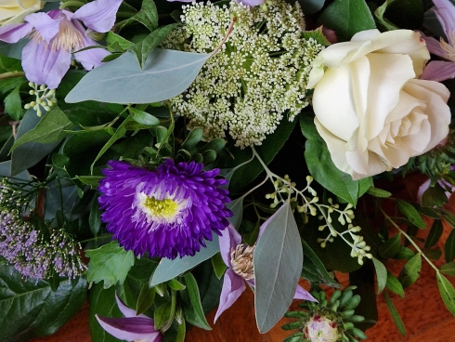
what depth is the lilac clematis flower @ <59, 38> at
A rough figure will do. 0.53 m
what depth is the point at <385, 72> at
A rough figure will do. 0.53 m
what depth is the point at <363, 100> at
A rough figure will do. 0.52 m
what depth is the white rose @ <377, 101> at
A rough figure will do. 0.52 m
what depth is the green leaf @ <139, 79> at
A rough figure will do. 0.53 m
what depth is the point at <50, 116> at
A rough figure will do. 0.57 m
